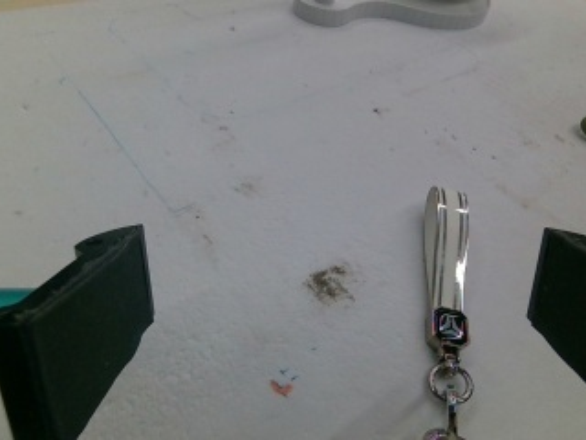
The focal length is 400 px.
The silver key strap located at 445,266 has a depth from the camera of 8 inches.
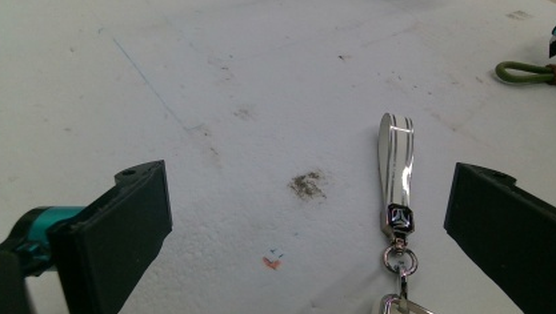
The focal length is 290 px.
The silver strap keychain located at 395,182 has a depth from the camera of 7 inches.
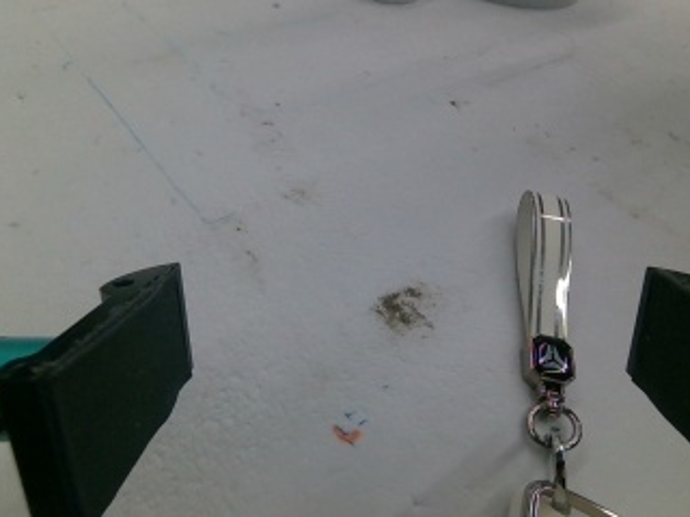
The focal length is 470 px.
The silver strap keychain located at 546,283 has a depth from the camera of 7 inches.
